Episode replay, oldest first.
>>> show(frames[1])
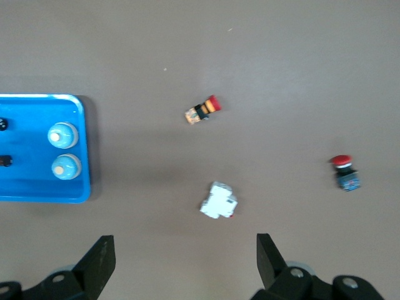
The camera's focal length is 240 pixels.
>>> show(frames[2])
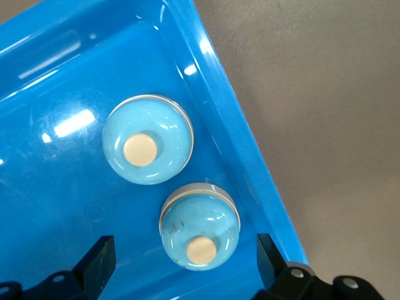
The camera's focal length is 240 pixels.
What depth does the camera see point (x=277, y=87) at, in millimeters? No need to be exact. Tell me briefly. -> Maybe 180 mm.
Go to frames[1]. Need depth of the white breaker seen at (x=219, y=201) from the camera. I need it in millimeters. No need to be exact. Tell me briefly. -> 564 mm.
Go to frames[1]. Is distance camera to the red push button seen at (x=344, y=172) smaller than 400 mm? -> Nope
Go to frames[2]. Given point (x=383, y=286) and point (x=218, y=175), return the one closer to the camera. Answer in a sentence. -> Point (x=218, y=175) is closer.
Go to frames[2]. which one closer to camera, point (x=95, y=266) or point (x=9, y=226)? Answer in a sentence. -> I'd say point (x=95, y=266).
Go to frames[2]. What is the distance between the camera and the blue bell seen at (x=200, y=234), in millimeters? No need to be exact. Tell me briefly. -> 163 mm, roughly.
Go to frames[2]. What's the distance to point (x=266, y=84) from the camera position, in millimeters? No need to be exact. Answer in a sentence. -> The camera is 179 mm from point (x=266, y=84).
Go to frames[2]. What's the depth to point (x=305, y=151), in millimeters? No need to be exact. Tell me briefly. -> Maybe 193 mm.
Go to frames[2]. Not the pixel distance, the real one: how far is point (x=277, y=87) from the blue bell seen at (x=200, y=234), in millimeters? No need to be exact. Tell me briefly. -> Roughly 120 mm in a straight line.
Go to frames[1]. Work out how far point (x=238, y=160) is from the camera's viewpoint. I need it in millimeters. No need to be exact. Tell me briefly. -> Around 578 mm.
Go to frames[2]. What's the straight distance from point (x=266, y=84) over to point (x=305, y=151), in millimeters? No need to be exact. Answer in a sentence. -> I get 62 mm.
